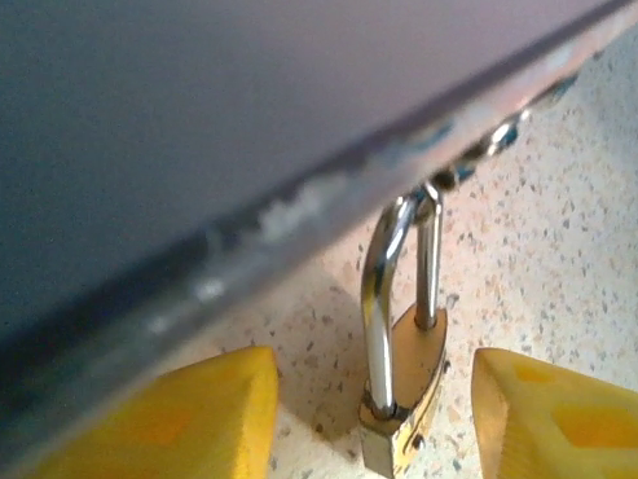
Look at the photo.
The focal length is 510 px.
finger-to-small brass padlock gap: 0.7 inches
